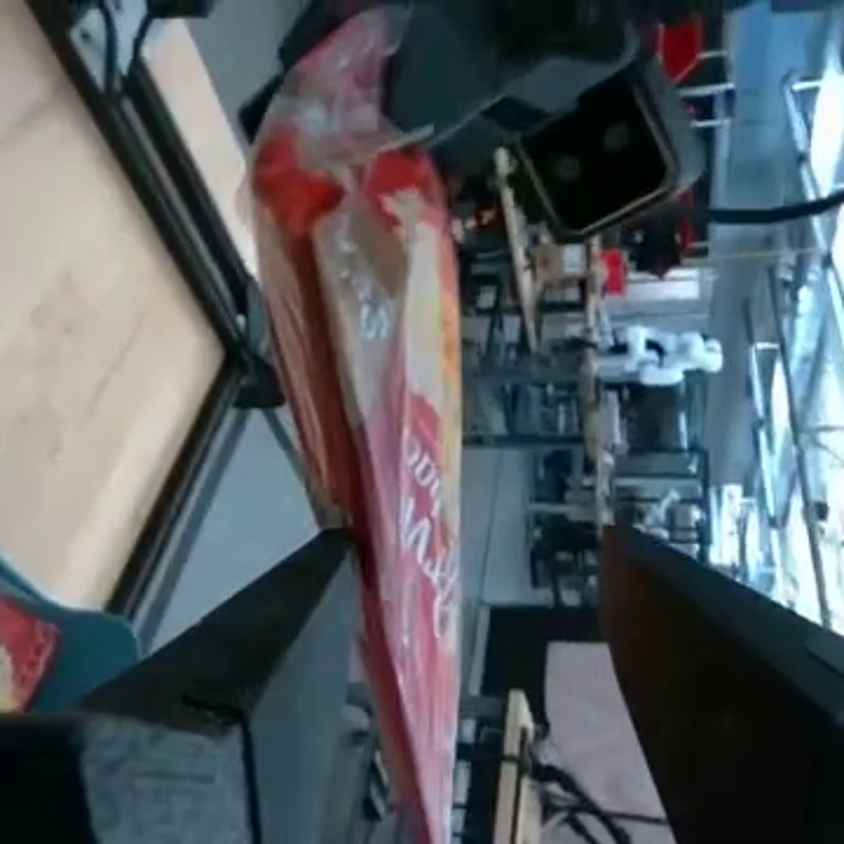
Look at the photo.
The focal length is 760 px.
Prompt: How should I move, left or right, to get my gripper in line with the basket @ (87, 650)?
Response: Left

Prompt: Compute the up-down displacement of the basket @ (87, 650) from the gripper's pointing axis in the gripper's own frame.
Response: 23.3 centimetres down

Prompt: how far till the fingertips are even with the basket @ (87, 650)
Response: 28.7 centimetres

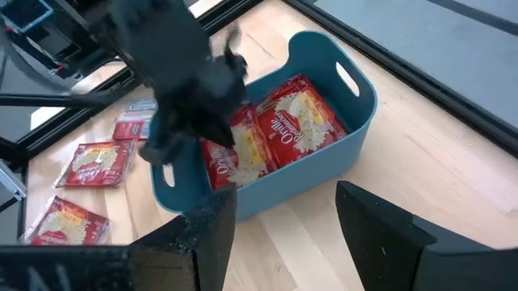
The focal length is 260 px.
Prompt: how far till the fingertips are even with the red popcorn bags @ (275, 128)
Response: 27.2 centimetres

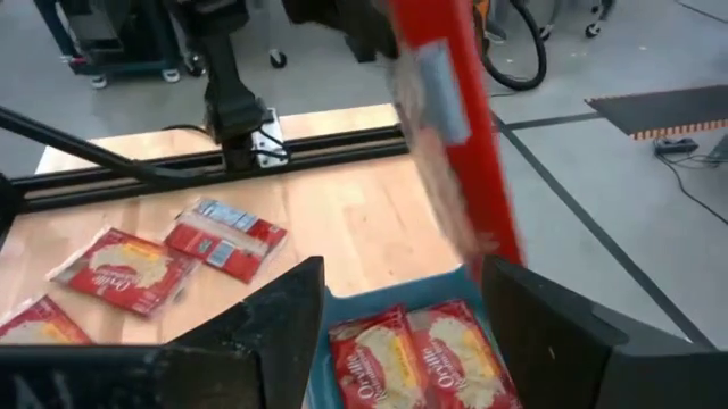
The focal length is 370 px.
Prompt: how far till the fingertips are even with the bag @ (448, 125)
Response: 2.7 centimetres

